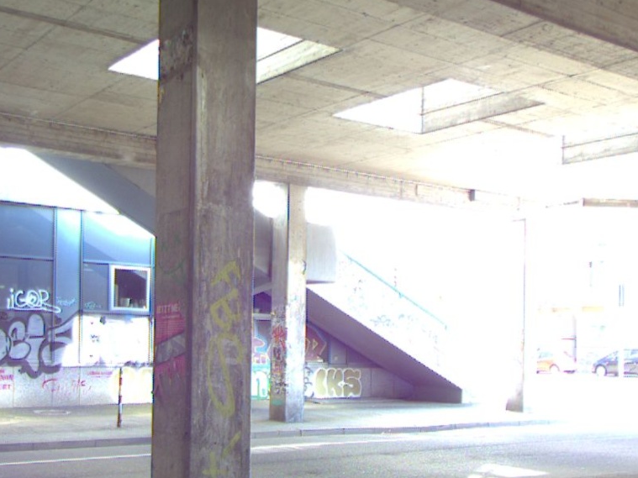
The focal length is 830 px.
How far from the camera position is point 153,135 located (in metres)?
5.55

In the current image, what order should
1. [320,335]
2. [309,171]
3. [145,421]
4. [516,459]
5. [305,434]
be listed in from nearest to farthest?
1. [145,421]
2. [516,459]
3. [305,434]
4. [309,171]
5. [320,335]

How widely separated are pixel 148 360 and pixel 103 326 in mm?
12556

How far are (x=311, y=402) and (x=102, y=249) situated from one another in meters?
5.64

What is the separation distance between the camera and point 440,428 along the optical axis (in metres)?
15.3

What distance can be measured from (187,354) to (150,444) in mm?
683

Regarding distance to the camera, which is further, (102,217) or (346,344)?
(346,344)

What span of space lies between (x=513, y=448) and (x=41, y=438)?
266 inches

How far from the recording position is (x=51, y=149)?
1367 centimetres

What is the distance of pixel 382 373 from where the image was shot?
22.6 m

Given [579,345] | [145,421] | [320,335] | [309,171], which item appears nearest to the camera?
[145,421]

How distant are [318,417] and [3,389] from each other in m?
6.32

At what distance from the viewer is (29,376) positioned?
1618 cm

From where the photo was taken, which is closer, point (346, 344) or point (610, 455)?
point (610, 455)

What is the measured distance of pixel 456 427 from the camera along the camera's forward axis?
1558 centimetres

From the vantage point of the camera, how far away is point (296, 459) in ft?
34.5

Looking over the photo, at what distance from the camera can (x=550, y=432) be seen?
14666 millimetres

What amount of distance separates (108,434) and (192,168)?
803 centimetres

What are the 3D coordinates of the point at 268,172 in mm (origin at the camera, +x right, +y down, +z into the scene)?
(-997, -1199, 16025)

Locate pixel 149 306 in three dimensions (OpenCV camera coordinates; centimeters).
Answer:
(-113, 42, 542)

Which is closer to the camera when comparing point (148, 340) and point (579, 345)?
point (148, 340)

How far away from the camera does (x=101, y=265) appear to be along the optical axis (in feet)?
56.9

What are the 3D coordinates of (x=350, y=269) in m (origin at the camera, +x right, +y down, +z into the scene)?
(0.69, 0.70, 19.61)
